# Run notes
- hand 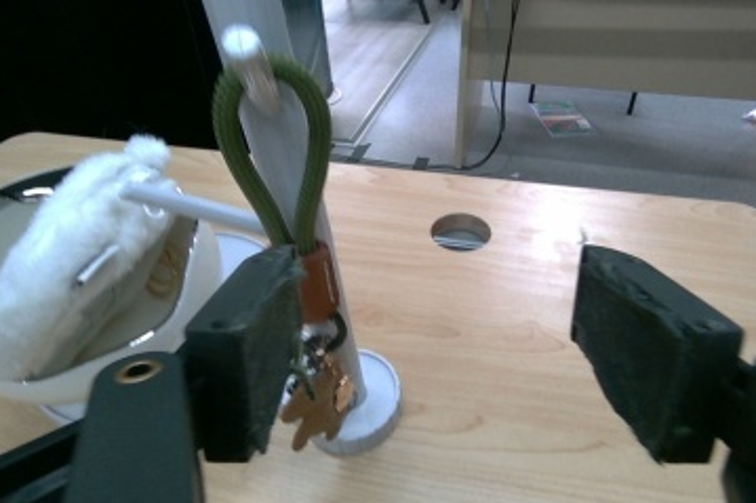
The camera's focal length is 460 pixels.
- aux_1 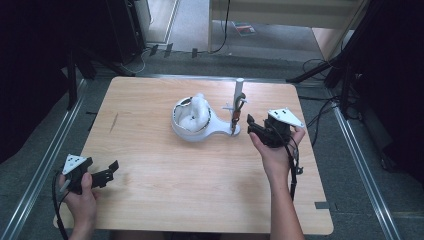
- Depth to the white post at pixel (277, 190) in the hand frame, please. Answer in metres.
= 0.144
